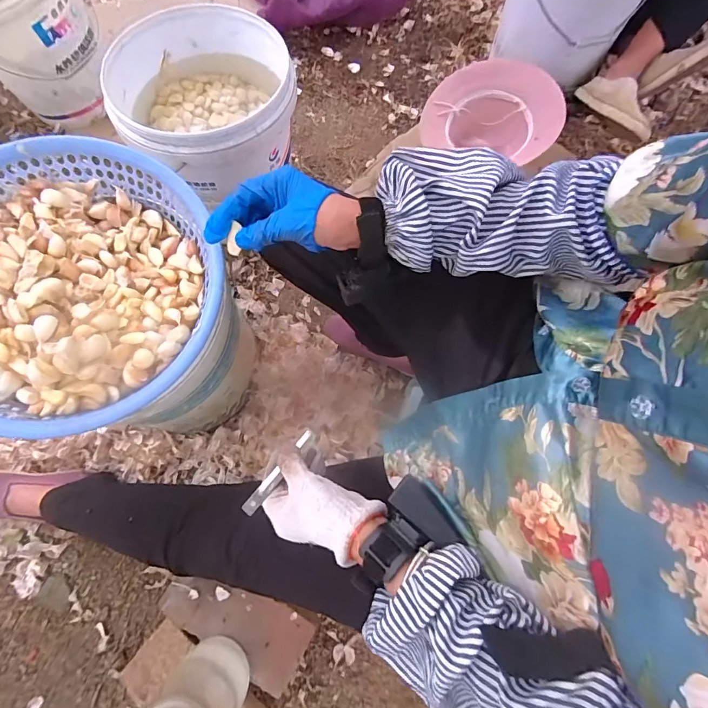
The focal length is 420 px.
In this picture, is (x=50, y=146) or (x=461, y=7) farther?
(x=461, y=7)

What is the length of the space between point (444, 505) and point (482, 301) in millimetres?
196

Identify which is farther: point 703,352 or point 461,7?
point 461,7

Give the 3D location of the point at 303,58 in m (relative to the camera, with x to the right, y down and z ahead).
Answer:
(-0.148, -0.836, 1.092)

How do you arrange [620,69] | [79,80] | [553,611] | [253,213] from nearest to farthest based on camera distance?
[553,611] → [253,213] → [79,80] → [620,69]

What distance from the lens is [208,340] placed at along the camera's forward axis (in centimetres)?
49.6

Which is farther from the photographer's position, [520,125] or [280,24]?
[280,24]

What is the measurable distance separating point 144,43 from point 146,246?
0.46m

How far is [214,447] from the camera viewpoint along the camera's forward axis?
77.7 cm

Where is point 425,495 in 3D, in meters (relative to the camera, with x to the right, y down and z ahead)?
(0.064, 0.132, 0.422)

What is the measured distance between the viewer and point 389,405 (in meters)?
0.82

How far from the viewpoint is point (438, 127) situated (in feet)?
3.11

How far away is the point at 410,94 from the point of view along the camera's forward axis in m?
1.06

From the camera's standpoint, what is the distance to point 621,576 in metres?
0.25

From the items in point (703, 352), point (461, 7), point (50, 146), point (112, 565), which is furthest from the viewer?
point (461, 7)

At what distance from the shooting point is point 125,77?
0.69m

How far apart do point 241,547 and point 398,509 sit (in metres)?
0.22

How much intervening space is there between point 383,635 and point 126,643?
1.859ft

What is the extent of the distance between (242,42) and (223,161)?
0.27m

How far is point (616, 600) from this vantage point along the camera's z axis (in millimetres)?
248

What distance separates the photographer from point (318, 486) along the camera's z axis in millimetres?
415

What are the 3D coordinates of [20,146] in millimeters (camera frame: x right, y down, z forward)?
(-396, -246, 440)

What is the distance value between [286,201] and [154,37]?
0.61 metres
